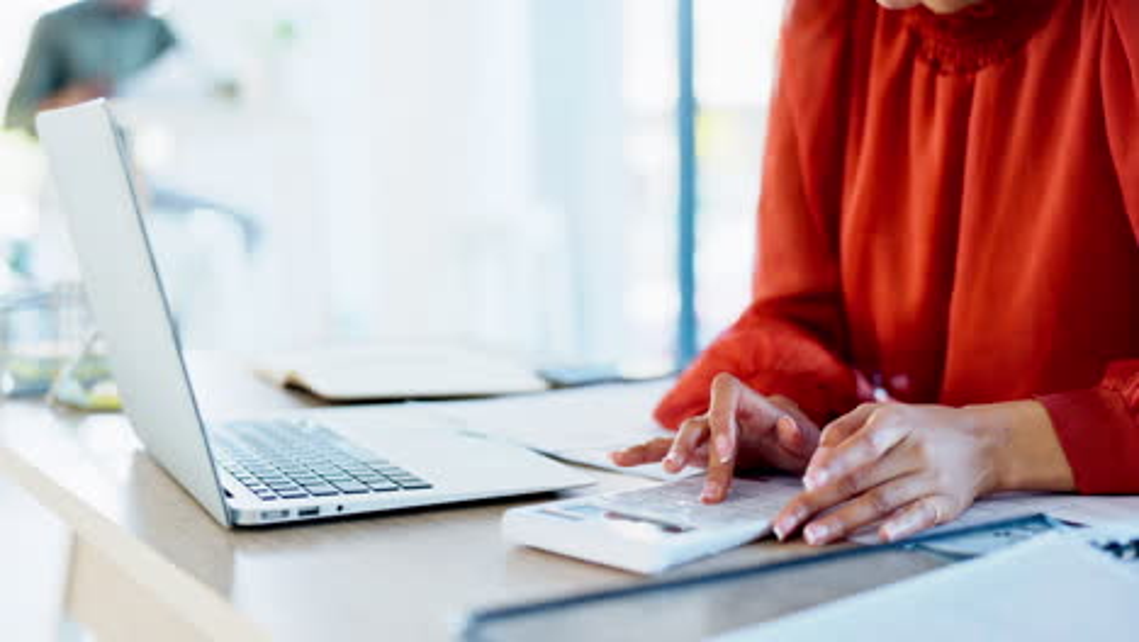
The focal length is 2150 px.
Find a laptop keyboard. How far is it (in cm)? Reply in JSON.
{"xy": [303, 463], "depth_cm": 135.7}
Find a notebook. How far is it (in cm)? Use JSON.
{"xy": [397, 373], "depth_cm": 186.6}
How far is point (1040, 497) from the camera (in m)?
1.29
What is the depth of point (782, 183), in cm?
166.4
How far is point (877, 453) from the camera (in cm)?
120.4
